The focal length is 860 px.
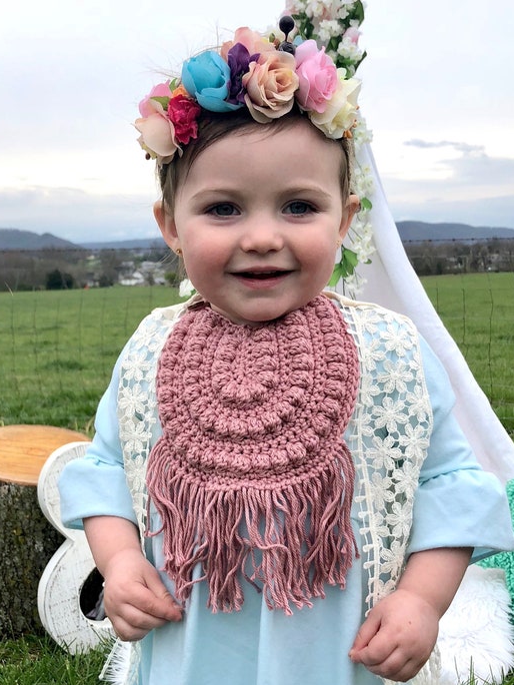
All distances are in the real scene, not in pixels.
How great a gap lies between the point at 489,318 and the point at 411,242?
2309 mm

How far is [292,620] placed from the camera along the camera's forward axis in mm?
1512

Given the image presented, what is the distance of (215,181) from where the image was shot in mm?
1436

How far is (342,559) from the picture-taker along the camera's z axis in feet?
4.94

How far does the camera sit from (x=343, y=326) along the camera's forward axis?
5.13ft

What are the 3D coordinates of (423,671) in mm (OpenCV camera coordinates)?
(340, 672, 1725)

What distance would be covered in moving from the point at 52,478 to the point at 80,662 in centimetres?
65

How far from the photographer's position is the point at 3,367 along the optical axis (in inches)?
344

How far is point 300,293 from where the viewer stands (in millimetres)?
1480

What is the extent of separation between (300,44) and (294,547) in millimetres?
914

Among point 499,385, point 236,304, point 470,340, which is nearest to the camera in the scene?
point 236,304

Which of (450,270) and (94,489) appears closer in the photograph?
(94,489)

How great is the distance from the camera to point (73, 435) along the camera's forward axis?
3.49m

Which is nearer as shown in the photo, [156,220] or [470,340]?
[156,220]

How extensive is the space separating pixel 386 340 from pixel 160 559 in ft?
1.94

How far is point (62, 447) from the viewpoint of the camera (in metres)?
3.05

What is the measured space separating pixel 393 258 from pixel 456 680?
1454 mm

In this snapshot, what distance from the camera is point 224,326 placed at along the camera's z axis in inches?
62.0

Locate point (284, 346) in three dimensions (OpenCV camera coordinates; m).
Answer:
(0.05, 0.01, 1.50)

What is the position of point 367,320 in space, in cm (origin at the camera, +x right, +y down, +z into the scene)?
(21, -4, 162)

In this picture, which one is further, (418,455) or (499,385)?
(499,385)

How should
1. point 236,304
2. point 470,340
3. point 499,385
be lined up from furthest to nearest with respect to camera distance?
point 470,340 > point 499,385 > point 236,304

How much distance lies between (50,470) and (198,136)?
1.79 m
